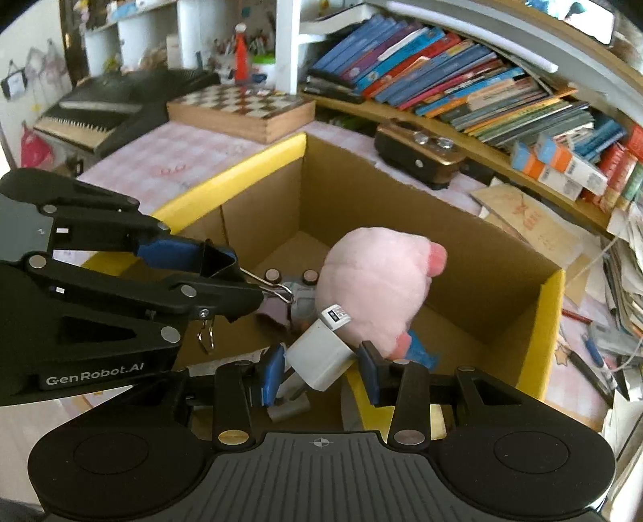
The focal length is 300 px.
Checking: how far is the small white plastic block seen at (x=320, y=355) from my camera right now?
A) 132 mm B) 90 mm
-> A
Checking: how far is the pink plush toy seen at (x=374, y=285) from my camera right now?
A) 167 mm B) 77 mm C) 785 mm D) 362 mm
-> A
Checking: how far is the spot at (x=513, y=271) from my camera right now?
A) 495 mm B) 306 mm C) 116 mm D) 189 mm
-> D
